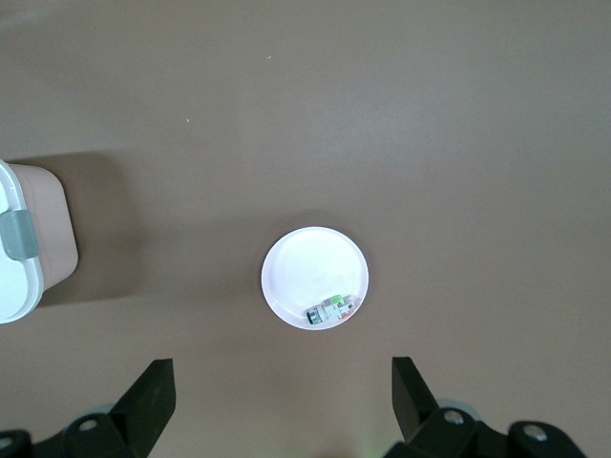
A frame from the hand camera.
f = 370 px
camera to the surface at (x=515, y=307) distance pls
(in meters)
I'd say 0.664 meters.
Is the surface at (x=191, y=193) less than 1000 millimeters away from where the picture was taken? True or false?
True
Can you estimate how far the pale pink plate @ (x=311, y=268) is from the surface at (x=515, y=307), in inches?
14.8 inches
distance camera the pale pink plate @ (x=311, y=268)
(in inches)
Depth: 25.3 inches.
